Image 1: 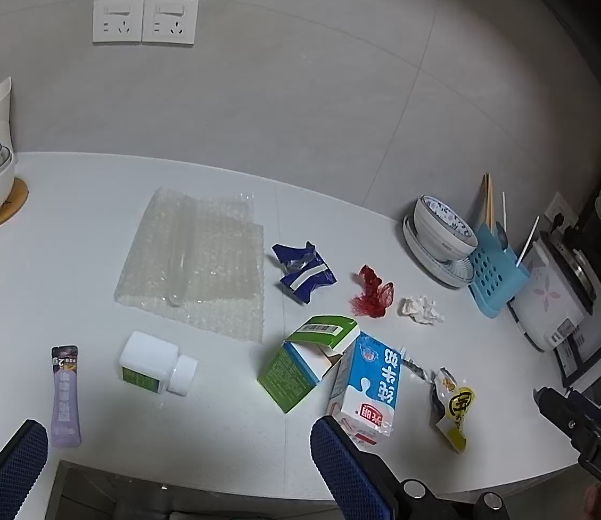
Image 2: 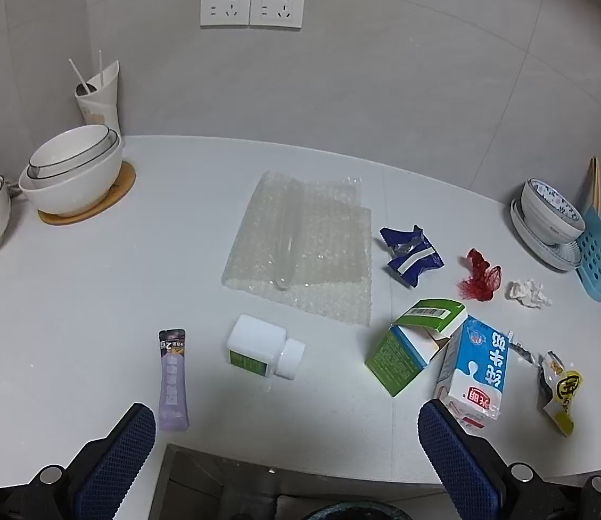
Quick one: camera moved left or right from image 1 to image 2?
Left.
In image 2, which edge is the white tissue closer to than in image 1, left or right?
Right.
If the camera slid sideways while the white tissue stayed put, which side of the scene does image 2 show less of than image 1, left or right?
Right.
